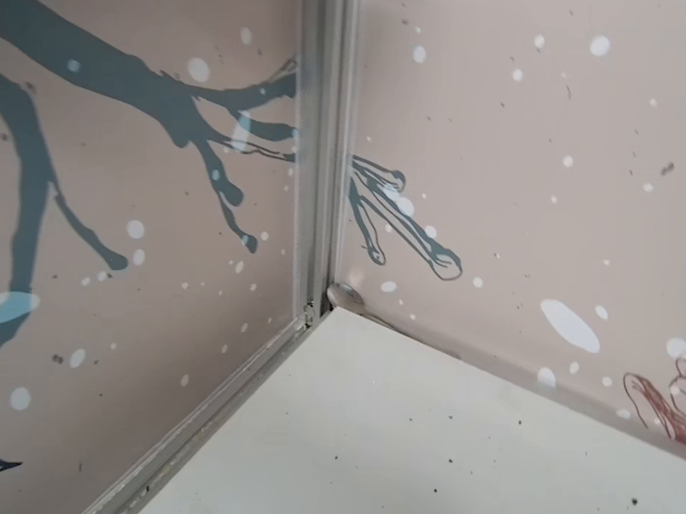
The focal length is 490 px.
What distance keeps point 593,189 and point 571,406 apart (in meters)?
0.21

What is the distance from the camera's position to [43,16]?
10.45 inches

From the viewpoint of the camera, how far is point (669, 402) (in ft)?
1.40

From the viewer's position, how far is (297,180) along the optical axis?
0.50 metres

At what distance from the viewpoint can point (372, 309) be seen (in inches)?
22.15

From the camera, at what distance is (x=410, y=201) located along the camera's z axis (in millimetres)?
491

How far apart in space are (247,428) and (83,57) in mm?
269

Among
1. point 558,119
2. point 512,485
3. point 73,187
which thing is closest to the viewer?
point 73,187

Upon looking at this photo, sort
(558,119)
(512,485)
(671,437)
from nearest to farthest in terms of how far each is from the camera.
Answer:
(512,485)
(558,119)
(671,437)

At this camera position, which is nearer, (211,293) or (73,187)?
(73,187)

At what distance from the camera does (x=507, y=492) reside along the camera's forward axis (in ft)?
1.20

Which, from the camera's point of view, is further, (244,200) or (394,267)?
(394,267)

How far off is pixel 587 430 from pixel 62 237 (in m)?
0.43

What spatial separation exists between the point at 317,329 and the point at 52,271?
253 millimetres

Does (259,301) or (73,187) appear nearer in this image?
(73,187)

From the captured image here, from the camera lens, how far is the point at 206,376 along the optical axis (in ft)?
1.54

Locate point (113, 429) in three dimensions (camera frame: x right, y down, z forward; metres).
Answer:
(-0.175, 0.125, 0.387)

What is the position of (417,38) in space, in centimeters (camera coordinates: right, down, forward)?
(6.6, -17.7, 42.6)

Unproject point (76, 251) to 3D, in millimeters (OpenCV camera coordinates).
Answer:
(-166, -3, 318)

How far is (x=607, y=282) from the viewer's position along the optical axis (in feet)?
1.38

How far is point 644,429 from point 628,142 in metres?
0.26

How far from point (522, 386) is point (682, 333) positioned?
0.15 metres

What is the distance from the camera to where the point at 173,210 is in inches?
14.83
